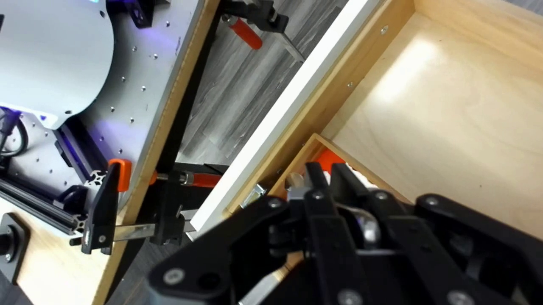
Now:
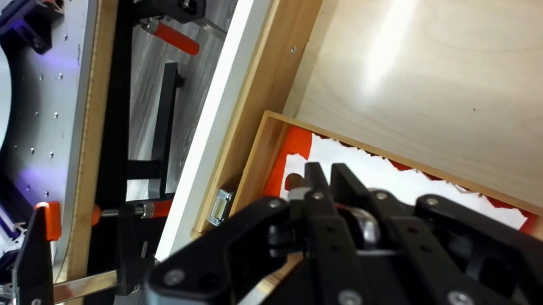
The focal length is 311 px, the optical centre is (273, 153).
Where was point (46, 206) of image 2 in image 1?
[122, 164]
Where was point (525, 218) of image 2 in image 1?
hidden
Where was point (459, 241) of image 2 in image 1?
on the gripper
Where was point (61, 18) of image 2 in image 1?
[167, 5]
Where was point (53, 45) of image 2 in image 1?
[153, 25]
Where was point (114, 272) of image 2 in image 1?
[154, 225]
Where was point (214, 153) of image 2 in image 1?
[262, 155]
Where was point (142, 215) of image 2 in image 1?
[183, 183]
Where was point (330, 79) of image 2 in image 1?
[371, 118]
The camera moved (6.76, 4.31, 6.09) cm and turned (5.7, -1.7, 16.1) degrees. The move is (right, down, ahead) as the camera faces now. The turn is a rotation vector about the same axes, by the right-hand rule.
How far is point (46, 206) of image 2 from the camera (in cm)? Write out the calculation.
In image 1: (122, 164)
Lens distortion: small
Corrected for the turn = (122, 164) rotated by (-5.7, 1.7, -16.1) degrees = (144, 235)
Shift in x = 144 - 46 = 98 px
Pixels from centre = 144 - 273 = -129 px
Depth = (focal length * move right - pixels from centre * move ahead) / shift = (311 * 6.76 - (-129) * 6.09) / 98 = (2102.36 - (-785.61)) / 98 = 2887.97 / 98 = 29.5 cm
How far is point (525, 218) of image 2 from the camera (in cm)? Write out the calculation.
In image 1: hidden, so can't triangulate
Depth: about 24.3 cm
